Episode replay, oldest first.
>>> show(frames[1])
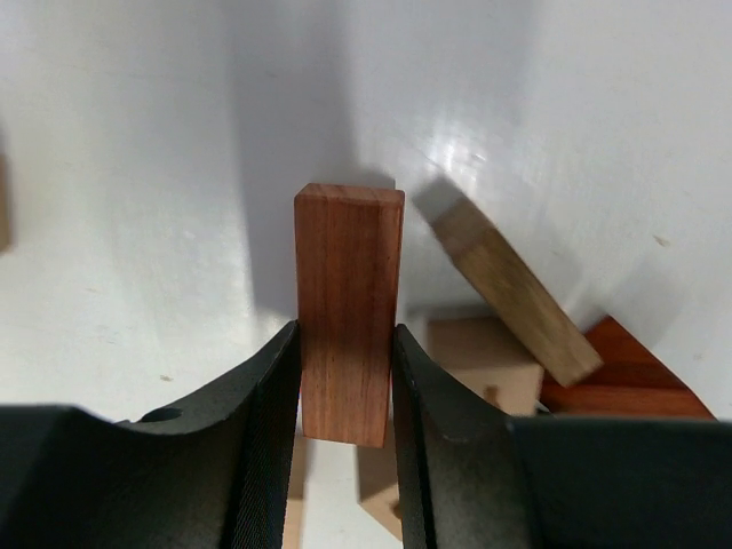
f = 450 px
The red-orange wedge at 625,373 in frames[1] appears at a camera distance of 5.6 inches.
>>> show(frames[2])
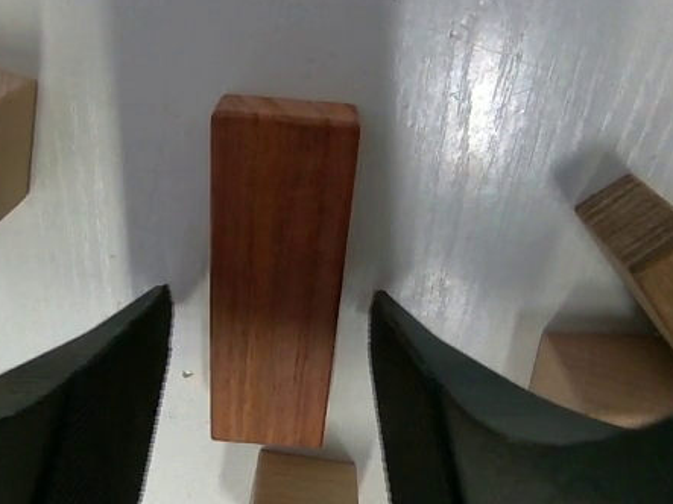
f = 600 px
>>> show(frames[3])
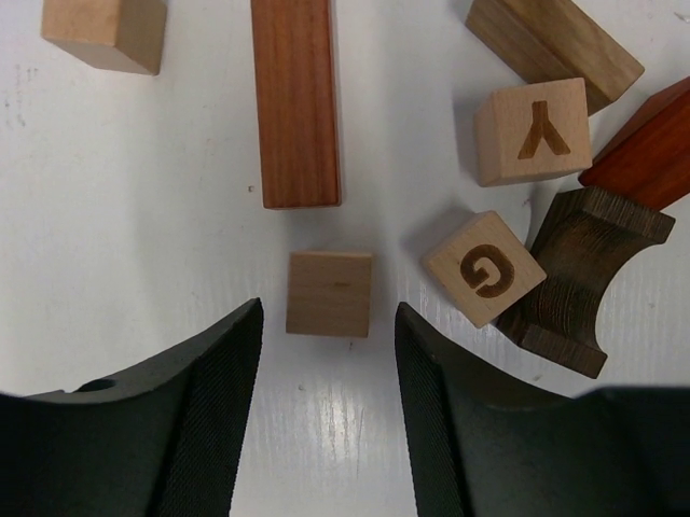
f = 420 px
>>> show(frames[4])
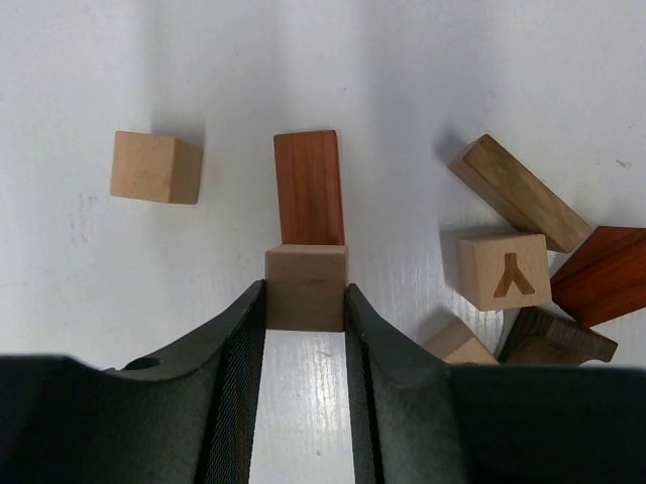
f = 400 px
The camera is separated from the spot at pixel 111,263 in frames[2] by 5.8 inches.
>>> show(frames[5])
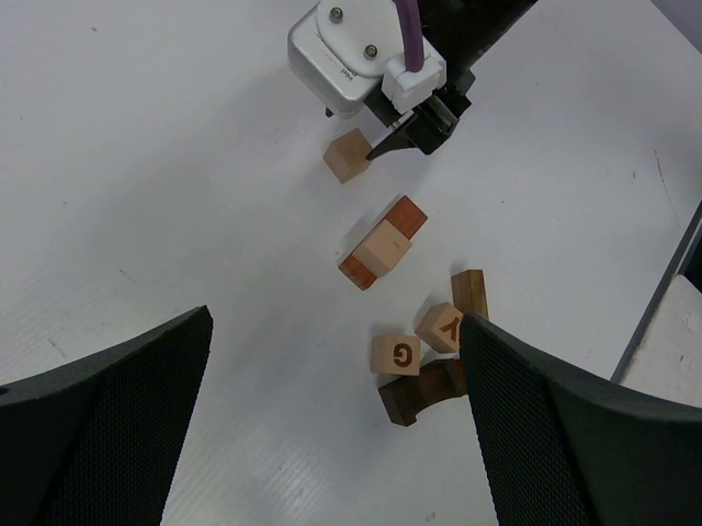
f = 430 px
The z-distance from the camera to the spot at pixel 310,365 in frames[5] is 13.2 inches.
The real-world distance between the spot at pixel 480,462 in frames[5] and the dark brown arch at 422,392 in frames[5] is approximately 3.3 inches.
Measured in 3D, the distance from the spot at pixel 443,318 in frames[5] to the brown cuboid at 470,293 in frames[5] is 1.4 inches.
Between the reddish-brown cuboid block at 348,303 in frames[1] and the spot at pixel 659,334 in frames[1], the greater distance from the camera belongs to the spot at pixel 659,334 in frames[1].
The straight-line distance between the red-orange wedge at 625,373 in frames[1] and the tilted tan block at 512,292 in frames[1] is 2.2 inches.
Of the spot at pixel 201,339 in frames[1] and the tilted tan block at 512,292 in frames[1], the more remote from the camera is the spot at pixel 201,339 in frames[1].
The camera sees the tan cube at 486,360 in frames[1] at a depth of 5.3 inches.
